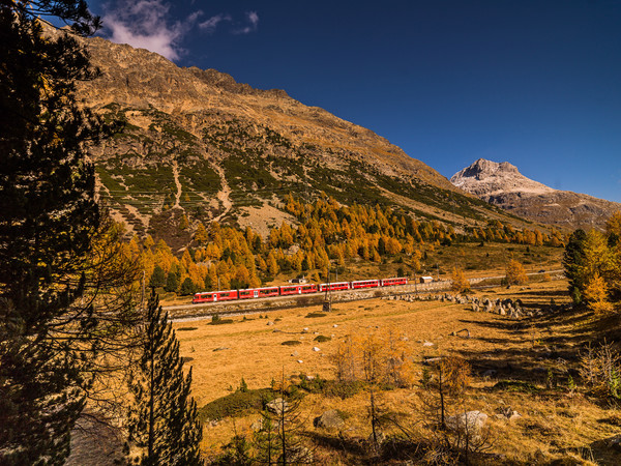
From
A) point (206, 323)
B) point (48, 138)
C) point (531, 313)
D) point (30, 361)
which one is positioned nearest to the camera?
point (30, 361)

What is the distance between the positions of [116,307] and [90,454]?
382 inches

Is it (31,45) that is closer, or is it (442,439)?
(31,45)

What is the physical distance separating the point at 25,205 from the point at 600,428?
18.3 m

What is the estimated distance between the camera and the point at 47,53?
5984 millimetres

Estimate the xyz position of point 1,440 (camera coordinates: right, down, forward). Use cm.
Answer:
(-508, 341, 438)

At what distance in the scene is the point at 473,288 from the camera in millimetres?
72312

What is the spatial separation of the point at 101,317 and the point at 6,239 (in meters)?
2.85

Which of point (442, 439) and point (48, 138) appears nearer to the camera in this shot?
point (48, 138)

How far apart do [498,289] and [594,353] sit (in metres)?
59.6

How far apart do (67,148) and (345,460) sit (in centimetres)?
1322

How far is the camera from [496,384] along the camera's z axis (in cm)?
1526

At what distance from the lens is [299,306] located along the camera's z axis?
58.5m

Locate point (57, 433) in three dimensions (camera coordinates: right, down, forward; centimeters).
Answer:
(-511, 404, 538)

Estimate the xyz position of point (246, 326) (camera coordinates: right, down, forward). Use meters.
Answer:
(-9.52, 14.01, 39.88)

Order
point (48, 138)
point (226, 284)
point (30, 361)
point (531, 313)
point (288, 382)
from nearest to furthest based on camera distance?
point (30, 361) < point (48, 138) < point (288, 382) < point (531, 313) < point (226, 284)

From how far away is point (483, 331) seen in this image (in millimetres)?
28516

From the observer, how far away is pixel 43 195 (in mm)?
5621

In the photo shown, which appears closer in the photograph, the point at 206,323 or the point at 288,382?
the point at 288,382

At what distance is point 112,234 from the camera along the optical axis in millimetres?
8148

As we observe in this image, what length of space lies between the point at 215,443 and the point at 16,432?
9563 mm

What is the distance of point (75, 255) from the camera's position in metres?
6.50

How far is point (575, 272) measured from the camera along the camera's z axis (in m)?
34.0
